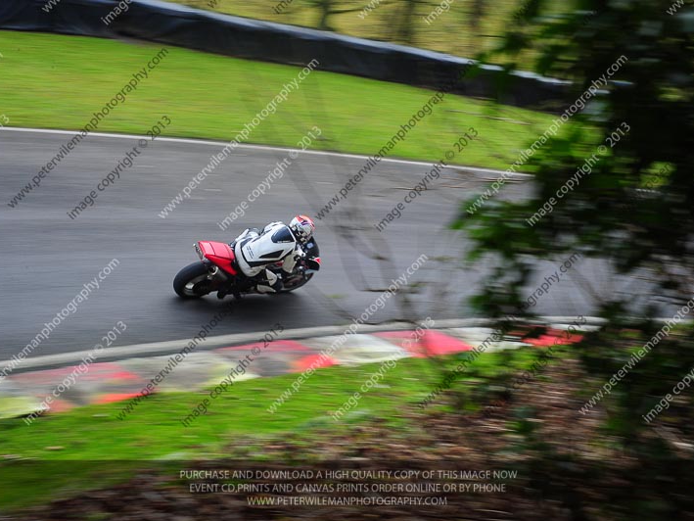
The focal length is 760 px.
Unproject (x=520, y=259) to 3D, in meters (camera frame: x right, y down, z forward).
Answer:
(0.89, -0.01, 3.90)

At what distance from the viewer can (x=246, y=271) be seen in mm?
9510

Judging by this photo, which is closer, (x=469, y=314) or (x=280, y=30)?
(x=469, y=314)

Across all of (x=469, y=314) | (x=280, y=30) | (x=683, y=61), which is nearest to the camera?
(x=683, y=61)

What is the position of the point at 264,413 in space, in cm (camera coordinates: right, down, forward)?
(-74, 138, 689)

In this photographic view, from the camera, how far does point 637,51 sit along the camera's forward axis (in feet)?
11.4

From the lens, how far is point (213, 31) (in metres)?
20.9

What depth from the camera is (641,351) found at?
3.79 m

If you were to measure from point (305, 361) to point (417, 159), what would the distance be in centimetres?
932

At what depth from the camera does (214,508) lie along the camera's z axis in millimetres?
4623

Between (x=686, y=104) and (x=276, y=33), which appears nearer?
(x=686, y=104)

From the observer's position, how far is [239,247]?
9.50 meters

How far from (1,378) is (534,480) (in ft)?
18.2

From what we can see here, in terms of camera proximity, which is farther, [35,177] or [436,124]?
[35,177]

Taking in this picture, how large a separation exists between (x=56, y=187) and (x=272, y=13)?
46.6ft

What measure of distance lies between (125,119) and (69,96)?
1894 mm

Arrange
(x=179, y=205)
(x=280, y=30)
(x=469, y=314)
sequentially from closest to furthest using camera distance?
(x=469, y=314) → (x=179, y=205) → (x=280, y=30)

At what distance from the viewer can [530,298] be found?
427 centimetres

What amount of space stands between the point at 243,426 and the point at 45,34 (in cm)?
1765

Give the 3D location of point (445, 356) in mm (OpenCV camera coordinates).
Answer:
(682, 665, 5257)

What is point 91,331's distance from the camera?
8724mm

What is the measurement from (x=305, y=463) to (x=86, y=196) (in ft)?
28.7

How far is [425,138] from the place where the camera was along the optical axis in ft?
58.2
